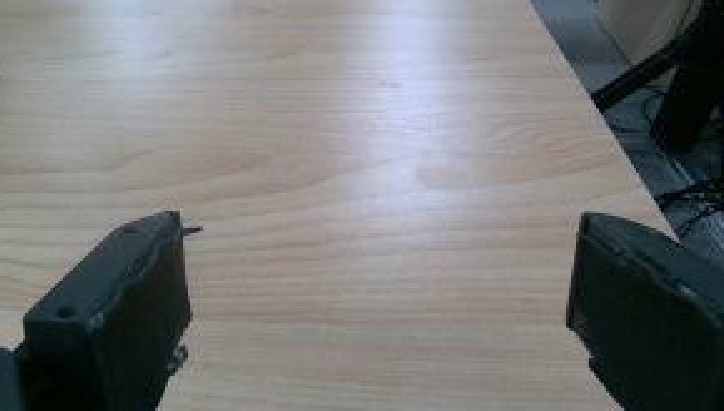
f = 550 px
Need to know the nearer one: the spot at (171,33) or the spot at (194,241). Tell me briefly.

The spot at (194,241), I think.

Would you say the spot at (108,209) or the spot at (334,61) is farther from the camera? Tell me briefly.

The more distant is the spot at (334,61).

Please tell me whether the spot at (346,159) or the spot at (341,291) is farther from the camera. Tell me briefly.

It would be the spot at (346,159).

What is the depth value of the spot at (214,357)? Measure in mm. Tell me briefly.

It's about 148 mm away.

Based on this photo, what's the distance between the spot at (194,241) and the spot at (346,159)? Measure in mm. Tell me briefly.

Estimated: 72 mm.

